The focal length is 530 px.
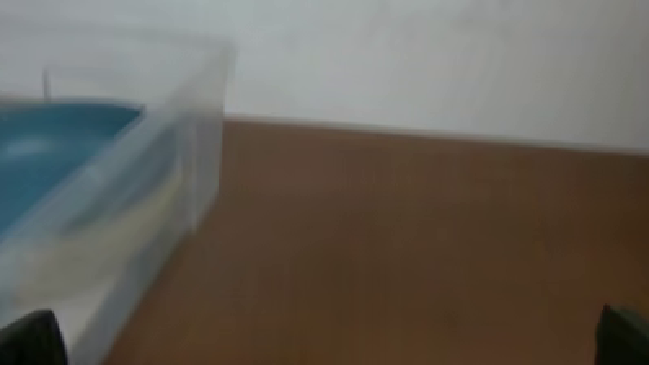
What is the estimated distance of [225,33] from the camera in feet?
1.933

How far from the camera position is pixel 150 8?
0.581 metres

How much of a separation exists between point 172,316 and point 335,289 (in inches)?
4.46

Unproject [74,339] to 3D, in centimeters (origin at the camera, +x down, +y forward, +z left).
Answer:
(8.7, 29.6, 13.8)

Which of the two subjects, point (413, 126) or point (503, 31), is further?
point (413, 126)

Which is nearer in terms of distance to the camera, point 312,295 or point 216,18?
point 312,295

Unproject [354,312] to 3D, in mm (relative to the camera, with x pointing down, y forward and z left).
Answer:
(88, 368, -20)

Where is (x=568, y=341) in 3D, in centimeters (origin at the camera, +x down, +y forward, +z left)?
(10.4, 35.6, -16.0)

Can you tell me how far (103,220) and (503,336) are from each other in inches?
10.30

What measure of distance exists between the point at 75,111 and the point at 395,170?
0.307 m

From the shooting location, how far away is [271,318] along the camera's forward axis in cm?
35.7

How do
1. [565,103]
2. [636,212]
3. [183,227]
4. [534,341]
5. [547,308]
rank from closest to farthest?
[534,341] < [547,308] < [183,227] < [636,212] < [565,103]

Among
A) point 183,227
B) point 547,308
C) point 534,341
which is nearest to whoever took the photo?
point 534,341

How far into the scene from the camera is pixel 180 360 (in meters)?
0.323

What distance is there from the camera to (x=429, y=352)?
0.340 m

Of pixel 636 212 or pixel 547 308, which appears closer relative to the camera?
pixel 547 308

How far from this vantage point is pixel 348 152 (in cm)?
57.5

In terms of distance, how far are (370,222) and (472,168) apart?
0.528 ft

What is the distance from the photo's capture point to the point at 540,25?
55.6 cm

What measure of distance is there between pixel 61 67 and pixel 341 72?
0.956ft

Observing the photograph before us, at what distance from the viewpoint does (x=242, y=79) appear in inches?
24.23

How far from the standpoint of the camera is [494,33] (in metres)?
0.565

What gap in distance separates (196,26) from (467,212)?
1.171ft
